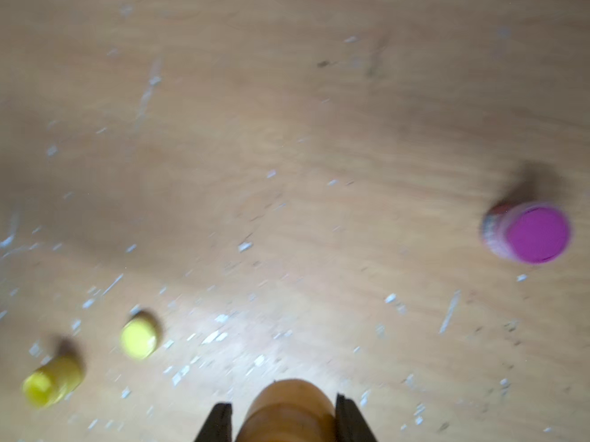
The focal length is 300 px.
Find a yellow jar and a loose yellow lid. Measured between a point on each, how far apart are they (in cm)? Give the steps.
Yellow jar: at (53, 381), depth ≈ 26.5 cm
Loose yellow lid: at (139, 336), depth ≈ 26.2 cm
Difference across the image ≈ 8.6 cm
Depth difference = 26.5 - 26.2 = 0.3 cm
Straight-line distance = √(difference across the image² + depth difference²) = √(8.6² + 0.3²) = 8.6 cm
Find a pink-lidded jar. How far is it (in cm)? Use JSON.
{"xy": [531, 232], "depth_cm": 16.9}
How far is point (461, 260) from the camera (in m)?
0.209
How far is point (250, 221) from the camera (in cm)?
23.4
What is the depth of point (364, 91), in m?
0.206
